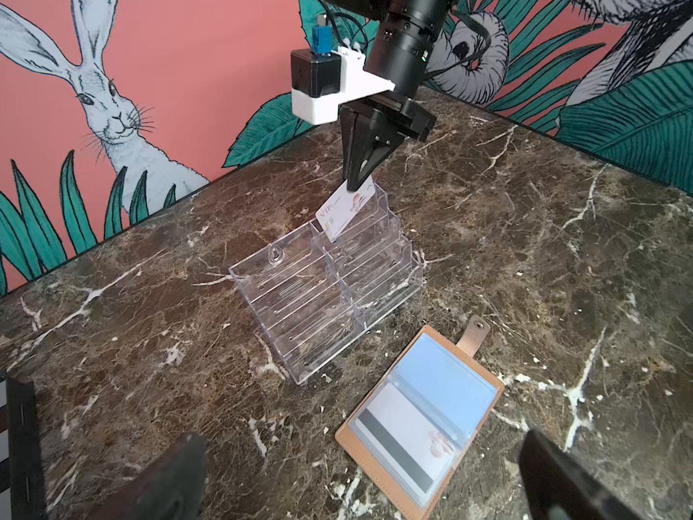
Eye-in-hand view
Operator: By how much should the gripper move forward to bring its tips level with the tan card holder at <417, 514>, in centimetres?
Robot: Roughly 9.9 centimetres.
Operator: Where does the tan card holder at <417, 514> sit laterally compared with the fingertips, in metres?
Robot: 0.054 metres right, roughly.
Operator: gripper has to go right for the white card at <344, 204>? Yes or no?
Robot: No.
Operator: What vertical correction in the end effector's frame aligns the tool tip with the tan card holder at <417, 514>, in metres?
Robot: It's 0.223 metres down in the gripper's frame.
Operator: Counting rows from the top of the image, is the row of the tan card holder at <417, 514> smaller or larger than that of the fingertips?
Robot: The row number is larger for the tan card holder at <417, 514>.
